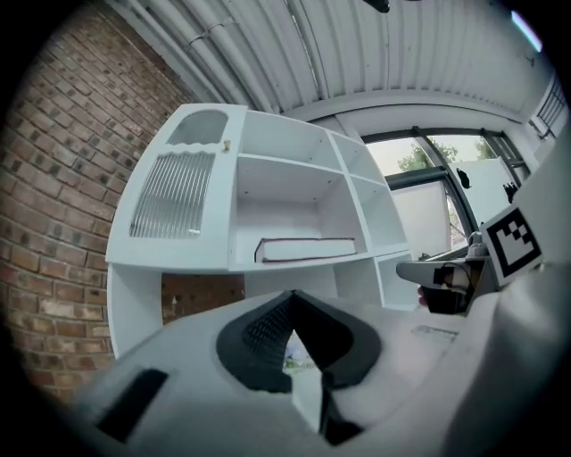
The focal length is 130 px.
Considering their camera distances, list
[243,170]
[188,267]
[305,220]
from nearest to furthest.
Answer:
[188,267] → [243,170] → [305,220]

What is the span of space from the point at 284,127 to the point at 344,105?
1.096m

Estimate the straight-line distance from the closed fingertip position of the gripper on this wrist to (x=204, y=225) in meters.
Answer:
0.231

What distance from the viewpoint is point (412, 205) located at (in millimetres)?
1037

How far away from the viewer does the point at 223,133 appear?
1.176 feet

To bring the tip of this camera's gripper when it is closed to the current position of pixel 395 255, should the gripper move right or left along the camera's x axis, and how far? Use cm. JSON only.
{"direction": "right", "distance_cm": 38.7}

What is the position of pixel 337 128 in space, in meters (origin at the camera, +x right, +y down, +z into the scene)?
(0.486, -0.961, 1.111)

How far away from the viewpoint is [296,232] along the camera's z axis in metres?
0.599

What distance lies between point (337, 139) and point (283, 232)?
57.8cm

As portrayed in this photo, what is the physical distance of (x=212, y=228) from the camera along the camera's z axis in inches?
9.91

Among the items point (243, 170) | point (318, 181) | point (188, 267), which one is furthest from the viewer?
point (318, 181)

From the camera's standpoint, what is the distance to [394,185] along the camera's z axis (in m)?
1.036

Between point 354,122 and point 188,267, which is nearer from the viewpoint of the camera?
point 188,267

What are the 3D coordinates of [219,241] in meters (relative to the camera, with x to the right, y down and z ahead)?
(-0.136, 0.031, 0.247)

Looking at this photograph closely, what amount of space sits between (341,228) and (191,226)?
0.482 meters

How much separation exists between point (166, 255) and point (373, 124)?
1985 millimetres

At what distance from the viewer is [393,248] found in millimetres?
423

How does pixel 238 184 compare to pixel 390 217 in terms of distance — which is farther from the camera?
pixel 390 217

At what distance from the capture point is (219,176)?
0.298 meters

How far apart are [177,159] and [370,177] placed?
85.9cm

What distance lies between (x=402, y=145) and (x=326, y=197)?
1.595m

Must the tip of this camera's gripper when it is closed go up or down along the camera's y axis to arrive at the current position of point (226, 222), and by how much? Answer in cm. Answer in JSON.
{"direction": "up", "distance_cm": 6.0}

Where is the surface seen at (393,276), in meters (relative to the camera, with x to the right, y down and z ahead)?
(0.491, 0.237, 0.516)

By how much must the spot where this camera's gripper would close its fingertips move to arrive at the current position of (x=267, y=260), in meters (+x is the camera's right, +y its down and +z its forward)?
(-0.052, 0.020, 0.167)

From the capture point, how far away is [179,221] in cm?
24.4

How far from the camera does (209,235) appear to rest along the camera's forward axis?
245mm

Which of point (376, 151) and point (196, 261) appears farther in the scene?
point (376, 151)
